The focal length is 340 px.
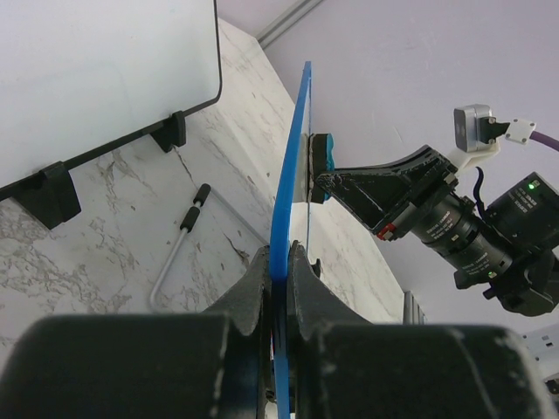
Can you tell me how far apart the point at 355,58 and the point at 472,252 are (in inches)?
23.03

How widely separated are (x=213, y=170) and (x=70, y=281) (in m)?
0.20

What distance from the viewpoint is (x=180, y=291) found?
25.7 cm

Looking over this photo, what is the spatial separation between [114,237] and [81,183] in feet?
0.14

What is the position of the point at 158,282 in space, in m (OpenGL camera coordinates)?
(-0.090, -0.051, -0.243)

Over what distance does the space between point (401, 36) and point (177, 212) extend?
67.7 cm

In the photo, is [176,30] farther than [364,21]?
No

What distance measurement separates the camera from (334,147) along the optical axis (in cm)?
83.8

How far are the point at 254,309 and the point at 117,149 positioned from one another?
24.0cm

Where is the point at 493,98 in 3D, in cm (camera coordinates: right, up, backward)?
(43.8, 23.5, -70.7)

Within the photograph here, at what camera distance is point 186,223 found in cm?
29.4

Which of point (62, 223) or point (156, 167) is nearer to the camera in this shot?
point (62, 223)

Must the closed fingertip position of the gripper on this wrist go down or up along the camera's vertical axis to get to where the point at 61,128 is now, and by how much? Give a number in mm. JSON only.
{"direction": "up", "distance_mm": 64}

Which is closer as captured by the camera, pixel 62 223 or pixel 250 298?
pixel 250 298

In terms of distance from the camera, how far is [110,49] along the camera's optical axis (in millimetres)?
220

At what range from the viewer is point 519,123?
292mm

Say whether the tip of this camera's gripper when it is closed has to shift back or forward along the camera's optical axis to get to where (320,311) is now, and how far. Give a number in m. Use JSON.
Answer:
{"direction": "back", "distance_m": 0.070}

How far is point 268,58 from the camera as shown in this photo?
0.84m

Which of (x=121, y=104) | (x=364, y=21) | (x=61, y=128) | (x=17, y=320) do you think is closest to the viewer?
(x=17, y=320)

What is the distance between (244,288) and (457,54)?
798 millimetres

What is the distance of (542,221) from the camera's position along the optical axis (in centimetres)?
30.5

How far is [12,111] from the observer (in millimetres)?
161

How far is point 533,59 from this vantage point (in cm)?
66.4

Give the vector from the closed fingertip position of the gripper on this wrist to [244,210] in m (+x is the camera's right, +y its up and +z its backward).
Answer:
(-0.043, 0.018, -0.240)

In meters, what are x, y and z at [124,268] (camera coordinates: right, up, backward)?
(-0.107, -0.039, -0.227)

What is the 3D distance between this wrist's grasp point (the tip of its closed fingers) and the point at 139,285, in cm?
13.0

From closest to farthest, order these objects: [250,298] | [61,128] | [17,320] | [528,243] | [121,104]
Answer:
[250,298] → [17,320] → [61,128] → [121,104] → [528,243]
